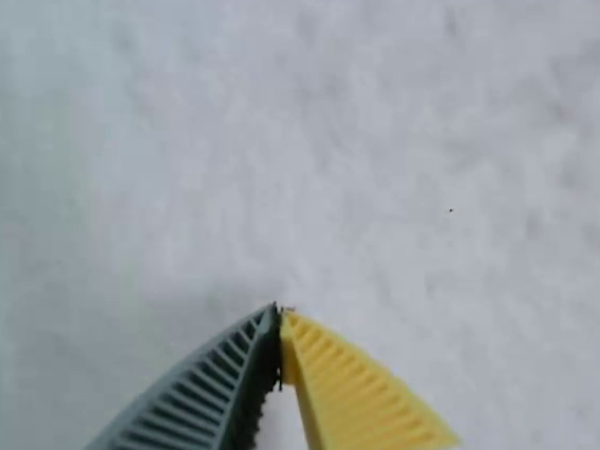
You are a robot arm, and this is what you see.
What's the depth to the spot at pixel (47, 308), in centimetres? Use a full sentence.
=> Looking through the camera, the spot at pixel (47, 308) is about 14.0 cm away.
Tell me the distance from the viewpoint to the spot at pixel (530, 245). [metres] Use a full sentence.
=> In camera coordinates, the spot at pixel (530, 245) has a depth of 0.134 m.
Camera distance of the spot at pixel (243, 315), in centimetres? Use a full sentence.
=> From the viewpoint of this photo, the spot at pixel (243, 315) is 13.7 cm away.
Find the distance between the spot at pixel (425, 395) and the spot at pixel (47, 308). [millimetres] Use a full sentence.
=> The distance from the spot at pixel (425, 395) to the spot at pixel (47, 308) is 110 mm.
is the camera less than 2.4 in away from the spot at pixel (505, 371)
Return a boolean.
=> False
